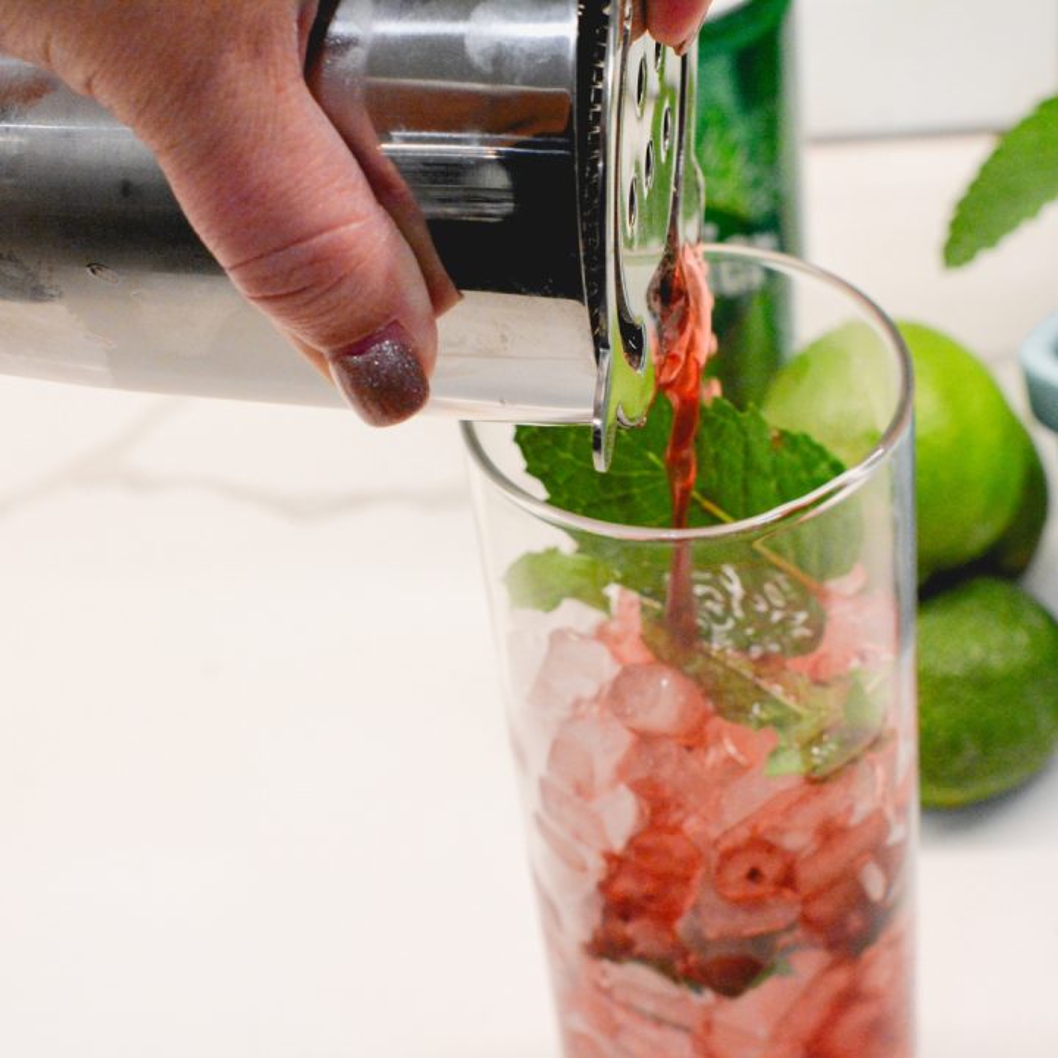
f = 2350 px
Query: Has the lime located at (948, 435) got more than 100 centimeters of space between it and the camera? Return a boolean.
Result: false
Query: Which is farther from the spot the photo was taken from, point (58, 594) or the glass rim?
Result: point (58, 594)
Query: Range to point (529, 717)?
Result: around 35.4 centimeters
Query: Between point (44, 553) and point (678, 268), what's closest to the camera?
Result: point (678, 268)
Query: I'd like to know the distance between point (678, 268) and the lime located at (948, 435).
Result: around 13.4 centimeters
